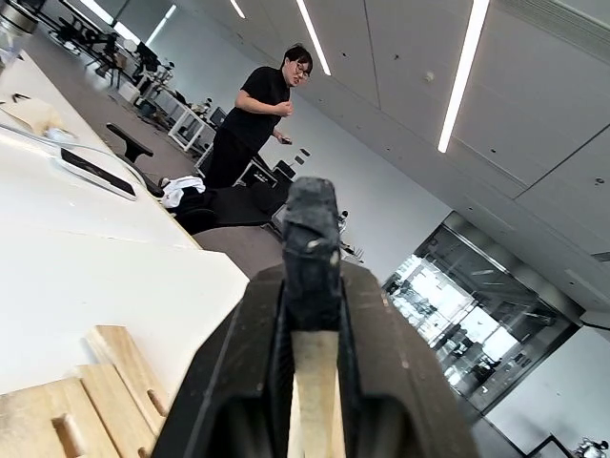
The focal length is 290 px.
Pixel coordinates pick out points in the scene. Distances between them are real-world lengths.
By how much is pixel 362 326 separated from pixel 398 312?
0.039 ft

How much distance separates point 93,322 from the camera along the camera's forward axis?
0.339 m

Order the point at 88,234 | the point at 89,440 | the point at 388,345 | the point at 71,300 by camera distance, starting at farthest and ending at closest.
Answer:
1. the point at 88,234
2. the point at 71,300
3. the point at 89,440
4. the point at 388,345

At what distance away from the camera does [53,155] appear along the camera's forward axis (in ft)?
1.949

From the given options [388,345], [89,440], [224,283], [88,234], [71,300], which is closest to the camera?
[388,345]

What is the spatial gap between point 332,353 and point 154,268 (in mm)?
520

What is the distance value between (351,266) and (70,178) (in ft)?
2.282

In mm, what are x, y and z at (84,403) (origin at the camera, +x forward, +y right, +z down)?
(238, -188, 128)

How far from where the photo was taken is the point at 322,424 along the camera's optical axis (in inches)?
3.78

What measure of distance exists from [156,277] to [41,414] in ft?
0.992

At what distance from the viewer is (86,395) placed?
24.5cm

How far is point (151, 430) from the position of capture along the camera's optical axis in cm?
26.2

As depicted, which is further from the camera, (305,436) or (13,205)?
(13,205)

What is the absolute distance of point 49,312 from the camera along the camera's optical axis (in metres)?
0.308

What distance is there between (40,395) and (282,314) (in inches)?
10.55

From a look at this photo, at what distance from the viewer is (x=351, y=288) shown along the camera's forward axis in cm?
7.3

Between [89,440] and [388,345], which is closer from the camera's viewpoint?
[388,345]

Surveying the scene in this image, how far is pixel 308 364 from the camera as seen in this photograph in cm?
8.1

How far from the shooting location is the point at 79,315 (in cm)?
33.2

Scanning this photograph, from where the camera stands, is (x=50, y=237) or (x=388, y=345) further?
(x=50, y=237)

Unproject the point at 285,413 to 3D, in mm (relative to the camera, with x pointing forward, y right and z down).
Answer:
(66, -6, 38)

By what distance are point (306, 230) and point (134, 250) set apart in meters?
0.549

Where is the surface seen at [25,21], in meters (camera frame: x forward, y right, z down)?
(0.568, -0.588, -0.468)
